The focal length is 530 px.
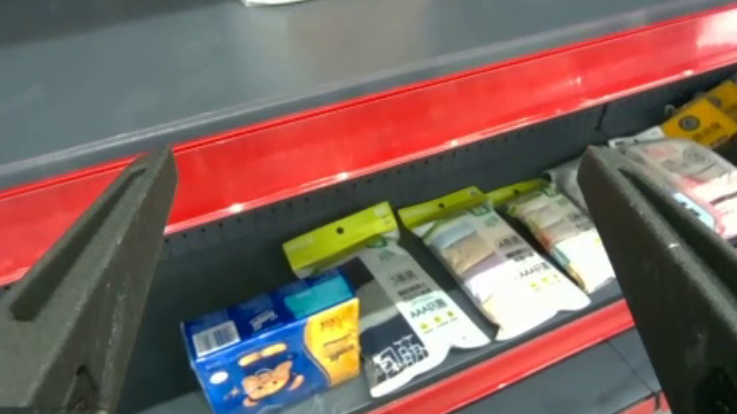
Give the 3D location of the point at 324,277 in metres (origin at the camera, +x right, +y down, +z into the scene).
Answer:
(-0.043, 0.070, 0.525)

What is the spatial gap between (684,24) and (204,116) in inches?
12.04

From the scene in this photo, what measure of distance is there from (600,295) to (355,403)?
34.0 cm

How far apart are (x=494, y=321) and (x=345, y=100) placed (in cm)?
45.1

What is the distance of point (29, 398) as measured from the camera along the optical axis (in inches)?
2.54

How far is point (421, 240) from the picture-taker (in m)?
0.739

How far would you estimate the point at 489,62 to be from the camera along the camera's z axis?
0.292 meters

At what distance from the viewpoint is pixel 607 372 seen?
1.039 m

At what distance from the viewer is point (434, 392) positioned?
0.596 metres

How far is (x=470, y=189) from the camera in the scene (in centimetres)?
79.8

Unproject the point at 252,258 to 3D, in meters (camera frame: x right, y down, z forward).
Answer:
(-0.160, 0.070, 0.721)

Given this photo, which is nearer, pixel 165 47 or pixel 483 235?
pixel 165 47

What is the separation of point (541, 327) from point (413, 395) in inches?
7.15

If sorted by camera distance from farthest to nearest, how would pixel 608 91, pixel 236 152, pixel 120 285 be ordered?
pixel 608 91
pixel 236 152
pixel 120 285

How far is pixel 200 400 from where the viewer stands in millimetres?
590

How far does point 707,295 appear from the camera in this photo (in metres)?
0.085

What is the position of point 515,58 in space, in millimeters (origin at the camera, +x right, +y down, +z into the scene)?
(84, -85, 298)

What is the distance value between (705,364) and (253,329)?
435 mm

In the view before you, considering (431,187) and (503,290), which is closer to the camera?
(503,290)

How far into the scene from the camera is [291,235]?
2.434 feet

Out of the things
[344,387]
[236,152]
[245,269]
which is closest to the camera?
[236,152]

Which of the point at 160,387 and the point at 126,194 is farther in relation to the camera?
the point at 160,387

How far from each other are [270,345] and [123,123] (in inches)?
11.77
